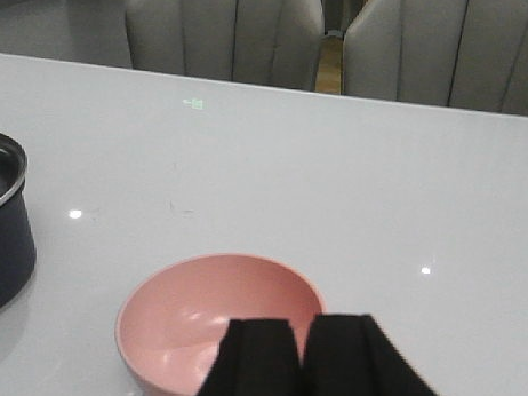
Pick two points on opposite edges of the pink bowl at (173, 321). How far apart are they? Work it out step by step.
Real size ~ 13.2 cm
Edge pixels: (126, 362), (301, 277)
Apparent size = sqrt((301 - 126)**2 + (362 - 277)**2) = 195 px
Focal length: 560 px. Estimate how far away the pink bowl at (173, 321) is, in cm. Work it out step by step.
Distance from the camera = focal length * real size / apparent size = 560 * 13.2 / 195 = 37.9 cm
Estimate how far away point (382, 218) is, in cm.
57.6
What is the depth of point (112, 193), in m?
0.60
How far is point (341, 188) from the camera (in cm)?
62.4
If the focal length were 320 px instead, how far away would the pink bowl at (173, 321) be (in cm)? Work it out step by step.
Distance from the camera = focal length * real size / apparent size = 320 * 13.2 / 195 = 21.7 cm
